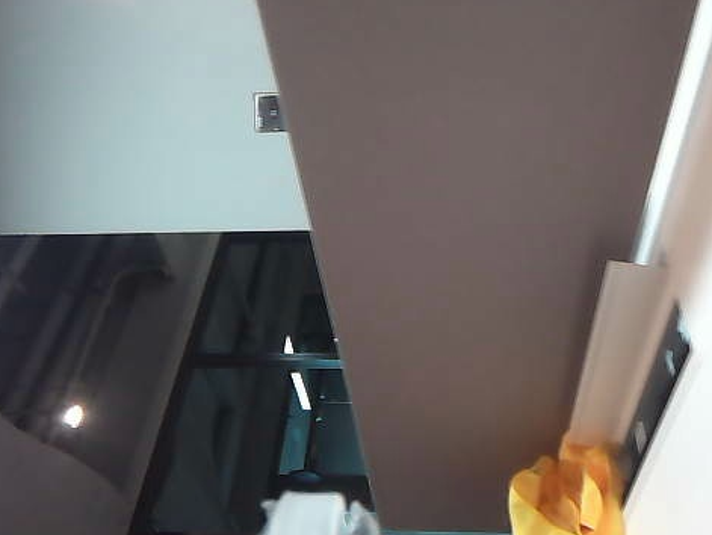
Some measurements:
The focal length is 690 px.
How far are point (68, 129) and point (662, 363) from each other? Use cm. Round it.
220 centimeters

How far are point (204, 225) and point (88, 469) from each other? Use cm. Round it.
154 centimeters

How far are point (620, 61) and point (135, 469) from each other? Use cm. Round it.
374 centimeters

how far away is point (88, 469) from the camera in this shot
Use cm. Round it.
328 centimeters

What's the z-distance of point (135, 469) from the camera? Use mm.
3763 millimeters

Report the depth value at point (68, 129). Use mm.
2370 millimeters

